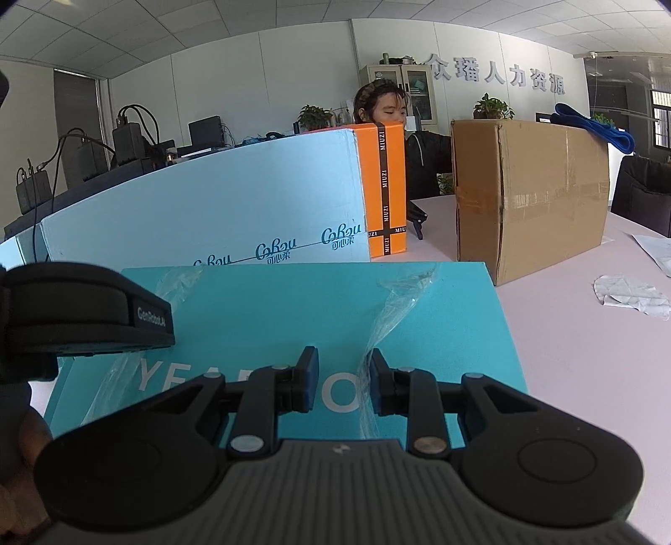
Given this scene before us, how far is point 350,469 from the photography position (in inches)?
1.95

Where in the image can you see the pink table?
(587,356)

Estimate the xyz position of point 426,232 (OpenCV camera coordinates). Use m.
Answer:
(0.220, -0.117, 0.757)

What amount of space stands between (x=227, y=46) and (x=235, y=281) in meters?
4.09

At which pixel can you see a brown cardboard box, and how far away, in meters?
(533,193), 0.421 meters

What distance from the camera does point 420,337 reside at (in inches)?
6.17

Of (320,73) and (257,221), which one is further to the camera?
(320,73)

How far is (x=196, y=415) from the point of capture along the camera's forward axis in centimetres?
6.4

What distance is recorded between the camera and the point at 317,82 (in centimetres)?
322.6

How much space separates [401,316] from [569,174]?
51.6cm

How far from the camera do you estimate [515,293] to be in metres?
0.45

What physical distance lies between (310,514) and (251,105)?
155.48 inches

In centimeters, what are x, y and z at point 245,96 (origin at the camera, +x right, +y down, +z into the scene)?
(-111.4, -218.0, 315.7)

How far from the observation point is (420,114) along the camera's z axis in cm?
327.6

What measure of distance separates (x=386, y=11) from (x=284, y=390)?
4.26 m

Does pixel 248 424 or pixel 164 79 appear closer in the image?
pixel 248 424

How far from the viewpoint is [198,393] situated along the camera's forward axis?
80mm

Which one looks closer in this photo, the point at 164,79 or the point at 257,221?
the point at 257,221

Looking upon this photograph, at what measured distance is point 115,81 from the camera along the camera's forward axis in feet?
8.69
